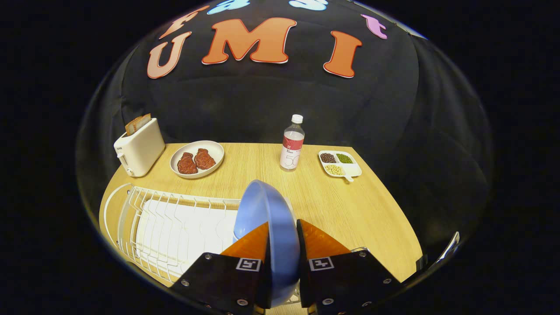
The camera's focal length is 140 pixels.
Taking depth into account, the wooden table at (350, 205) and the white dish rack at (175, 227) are 18.2 inches apart.
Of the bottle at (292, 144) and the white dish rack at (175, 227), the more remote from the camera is the bottle.
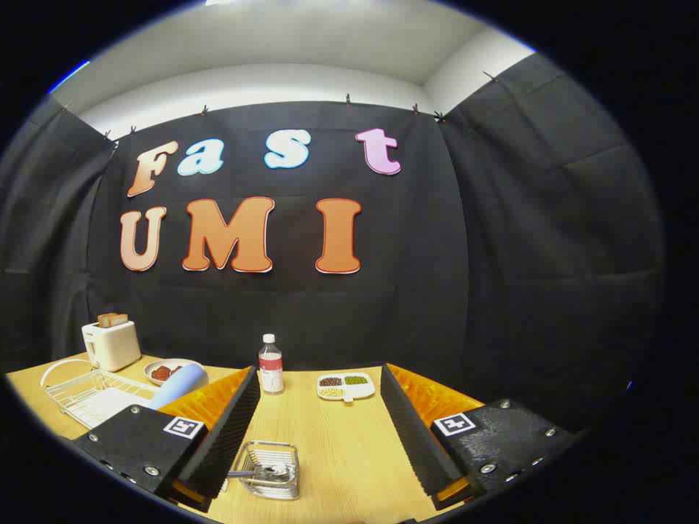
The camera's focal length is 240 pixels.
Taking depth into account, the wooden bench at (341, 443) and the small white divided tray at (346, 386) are 9.1 inches apart.
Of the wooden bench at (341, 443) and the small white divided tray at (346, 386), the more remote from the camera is the small white divided tray.
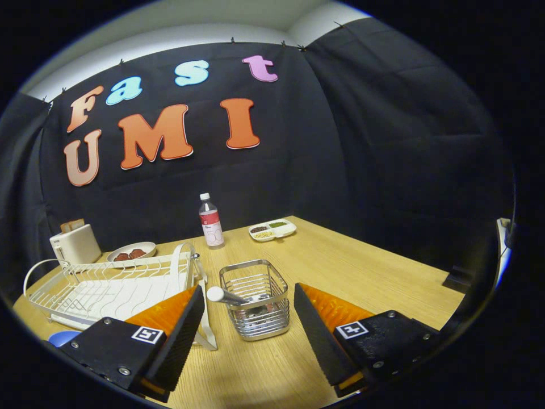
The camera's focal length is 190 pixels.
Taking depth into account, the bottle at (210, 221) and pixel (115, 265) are 12.3 inches apart.
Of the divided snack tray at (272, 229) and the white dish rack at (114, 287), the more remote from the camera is the divided snack tray.
